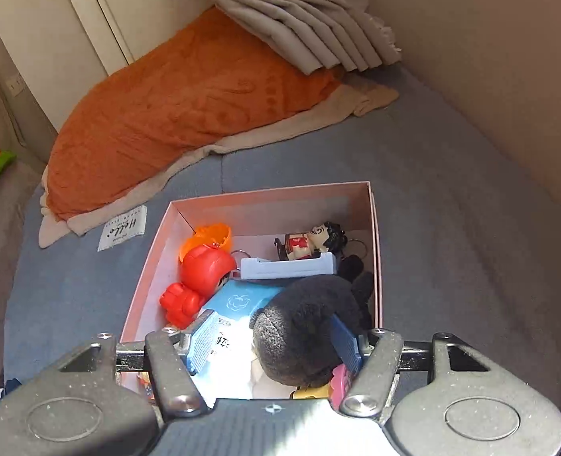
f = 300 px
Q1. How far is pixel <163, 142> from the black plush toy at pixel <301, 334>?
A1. about 377 millimeters

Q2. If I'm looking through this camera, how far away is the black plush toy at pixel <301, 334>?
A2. about 162 millimeters

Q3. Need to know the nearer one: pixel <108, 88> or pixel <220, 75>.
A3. pixel <220, 75>

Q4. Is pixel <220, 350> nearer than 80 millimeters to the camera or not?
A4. no

